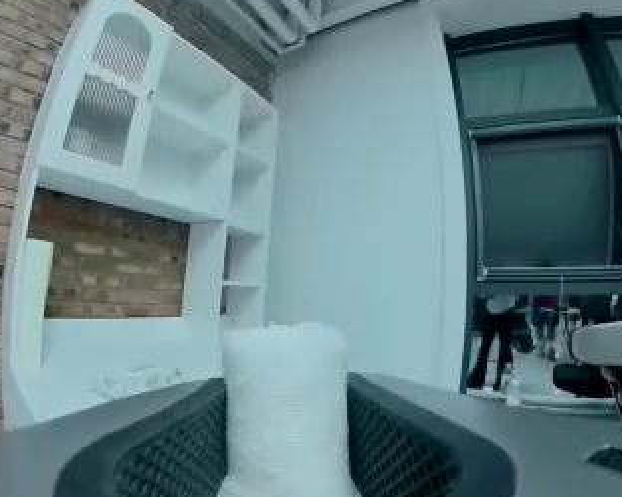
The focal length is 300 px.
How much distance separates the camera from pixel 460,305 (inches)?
48.2 inches from the camera.

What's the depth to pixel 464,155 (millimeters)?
1488 millimeters, roughly.

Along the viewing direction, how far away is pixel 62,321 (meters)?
0.769 meters from the camera.

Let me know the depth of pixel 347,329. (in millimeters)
Roughly 1434 millimeters from the viewpoint.

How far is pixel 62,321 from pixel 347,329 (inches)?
Close to 47.0 inches.

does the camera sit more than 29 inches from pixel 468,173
Yes.

